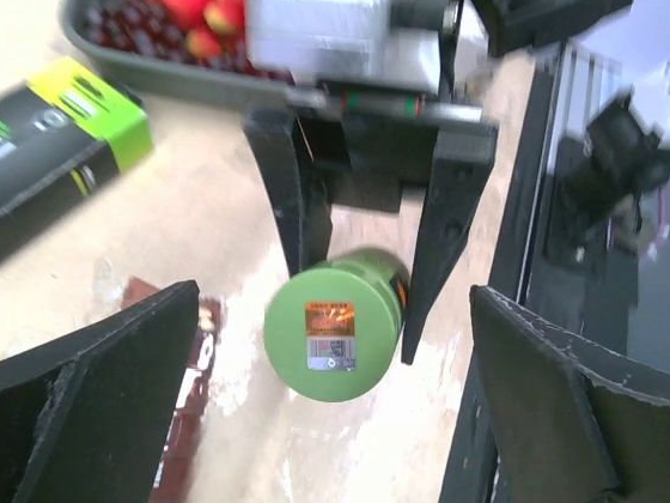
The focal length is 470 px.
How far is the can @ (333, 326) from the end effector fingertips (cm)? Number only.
4.5
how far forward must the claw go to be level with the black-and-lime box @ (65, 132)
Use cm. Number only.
23.7
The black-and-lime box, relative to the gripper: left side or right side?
left
